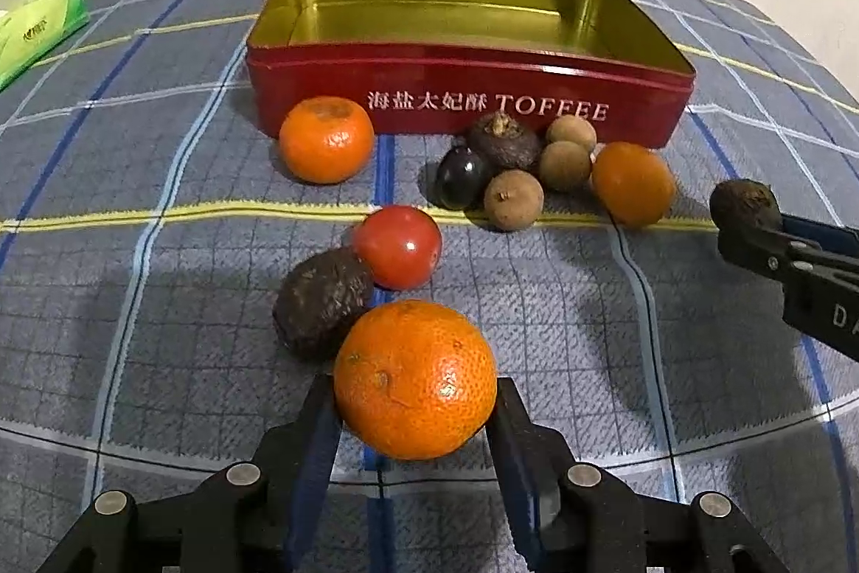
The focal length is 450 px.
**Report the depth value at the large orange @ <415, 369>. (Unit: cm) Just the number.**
9.9

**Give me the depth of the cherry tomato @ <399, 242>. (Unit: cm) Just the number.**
15.3

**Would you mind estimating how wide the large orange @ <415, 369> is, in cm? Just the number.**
3.9

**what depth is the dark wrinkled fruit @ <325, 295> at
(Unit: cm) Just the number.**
13.9

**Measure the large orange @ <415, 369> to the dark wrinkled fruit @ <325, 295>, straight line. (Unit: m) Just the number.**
0.050

